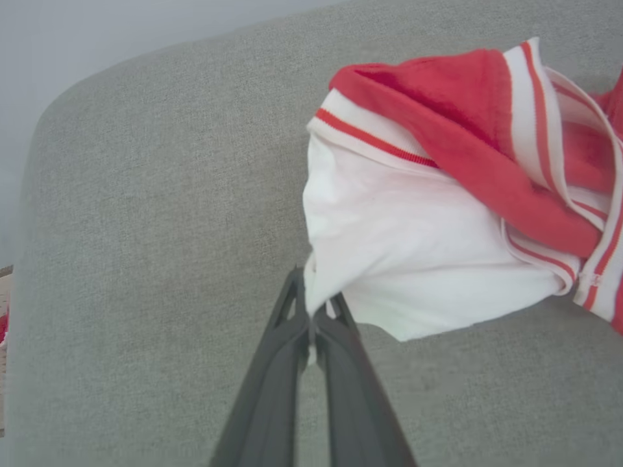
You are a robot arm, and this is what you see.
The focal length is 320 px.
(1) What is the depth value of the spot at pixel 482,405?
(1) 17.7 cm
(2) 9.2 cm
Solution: 1
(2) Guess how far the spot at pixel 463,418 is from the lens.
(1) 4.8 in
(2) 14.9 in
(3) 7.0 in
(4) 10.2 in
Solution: 3
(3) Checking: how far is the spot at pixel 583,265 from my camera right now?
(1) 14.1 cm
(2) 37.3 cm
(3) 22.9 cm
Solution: 1
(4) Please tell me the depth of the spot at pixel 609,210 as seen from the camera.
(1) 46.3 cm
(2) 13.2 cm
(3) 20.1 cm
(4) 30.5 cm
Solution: 2
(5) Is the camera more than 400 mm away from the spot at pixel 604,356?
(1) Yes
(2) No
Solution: 2
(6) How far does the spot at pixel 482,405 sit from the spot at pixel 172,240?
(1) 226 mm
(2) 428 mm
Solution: 1
